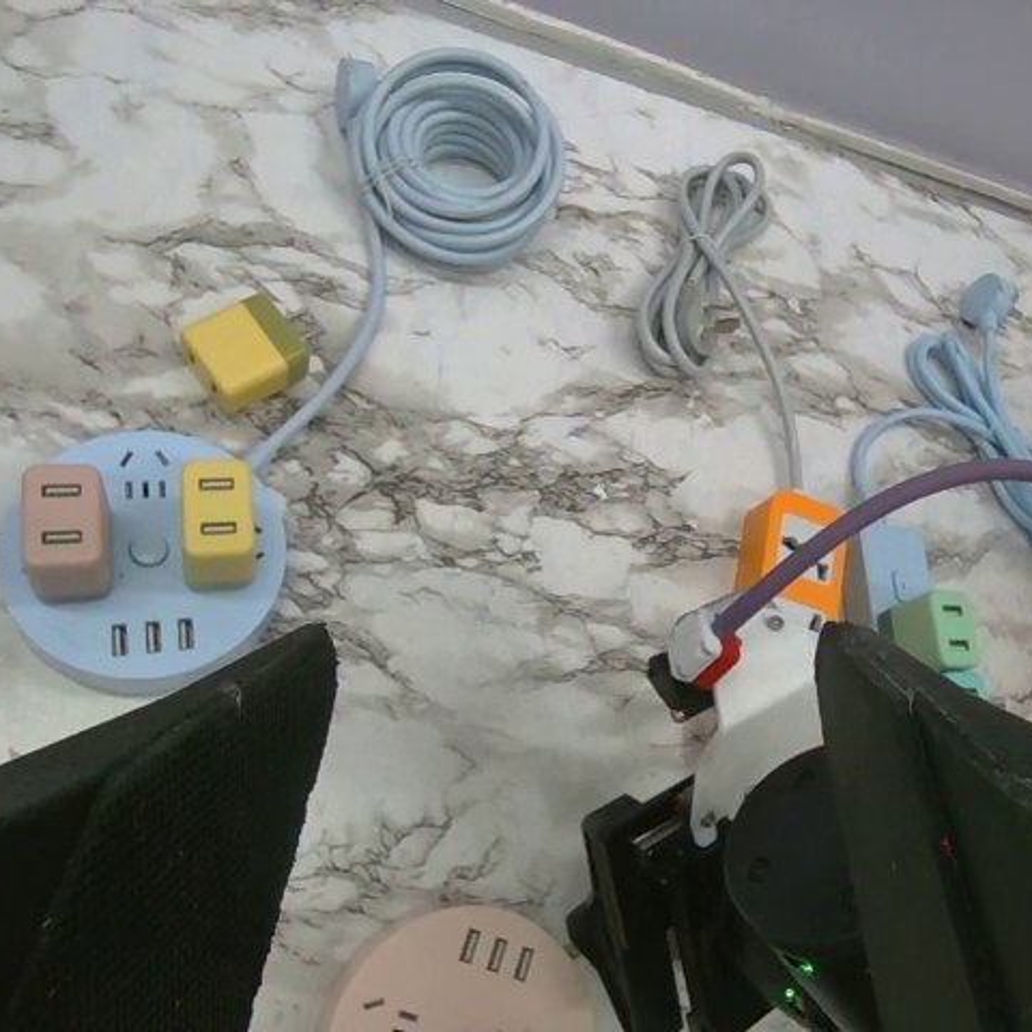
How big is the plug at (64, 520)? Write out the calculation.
Real size ~ 5.3 cm
Endpoints: (62, 464), (68, 601)
Size in pixels = sqrt((68 - 62)**2 + (601 - 464)**2) = 137 px
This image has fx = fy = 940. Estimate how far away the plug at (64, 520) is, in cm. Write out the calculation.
Depth = focal length * real size / size in pixels = 940 * 5.3 / 137 = 36.4 cm
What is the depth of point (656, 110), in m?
0.624
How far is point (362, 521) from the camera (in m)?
0.448
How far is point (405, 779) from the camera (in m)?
0.415
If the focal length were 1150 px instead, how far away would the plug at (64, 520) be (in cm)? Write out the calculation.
Depth = focal length * real size / size in pixels = 1150 * 5.3 / 137 = 44.5 cm
